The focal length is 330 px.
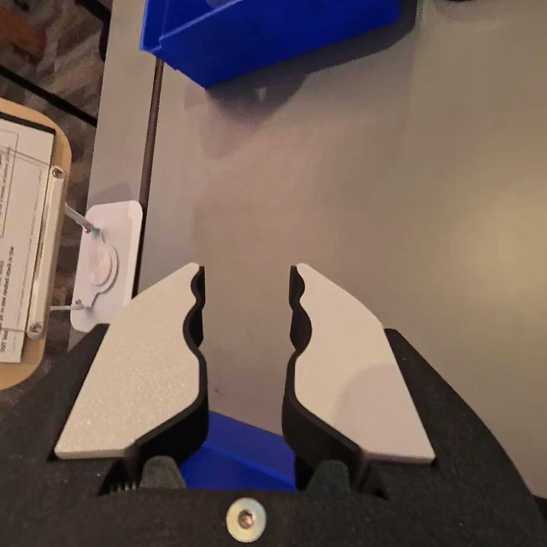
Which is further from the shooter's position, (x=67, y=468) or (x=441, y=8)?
(x=441, y=8)

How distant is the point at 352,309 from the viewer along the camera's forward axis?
0.103m

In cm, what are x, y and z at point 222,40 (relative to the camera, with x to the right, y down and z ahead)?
(-5.9, -26.3, 38.3)

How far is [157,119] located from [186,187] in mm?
148

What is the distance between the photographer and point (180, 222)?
0.473 meters

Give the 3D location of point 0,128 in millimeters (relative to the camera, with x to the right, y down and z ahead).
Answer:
(-319, -169, 371)

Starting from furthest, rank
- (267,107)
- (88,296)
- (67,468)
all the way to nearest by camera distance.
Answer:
(88,296)
(267,107)
(67,468)

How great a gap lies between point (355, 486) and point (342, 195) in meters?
0.322

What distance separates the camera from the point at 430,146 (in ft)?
1.059

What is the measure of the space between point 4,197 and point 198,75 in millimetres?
289

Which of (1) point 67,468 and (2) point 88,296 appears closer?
(1) point 67,468

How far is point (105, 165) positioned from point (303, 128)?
399mm

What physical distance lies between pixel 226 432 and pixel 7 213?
0.353m

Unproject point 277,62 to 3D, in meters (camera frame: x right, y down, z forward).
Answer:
(0.002, -0.262, 0.425)

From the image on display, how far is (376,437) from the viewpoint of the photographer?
66 mm

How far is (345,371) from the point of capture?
8.1 centimetres

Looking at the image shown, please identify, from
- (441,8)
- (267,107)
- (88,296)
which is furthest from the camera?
(88,296)

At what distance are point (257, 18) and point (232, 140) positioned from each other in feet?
0.437

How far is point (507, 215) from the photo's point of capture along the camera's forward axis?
0.285 metres

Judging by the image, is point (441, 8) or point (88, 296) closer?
point (441, 8)

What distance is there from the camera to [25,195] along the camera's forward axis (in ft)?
1.246

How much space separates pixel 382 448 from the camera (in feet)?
0.209

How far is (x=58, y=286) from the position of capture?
1958 millimetres
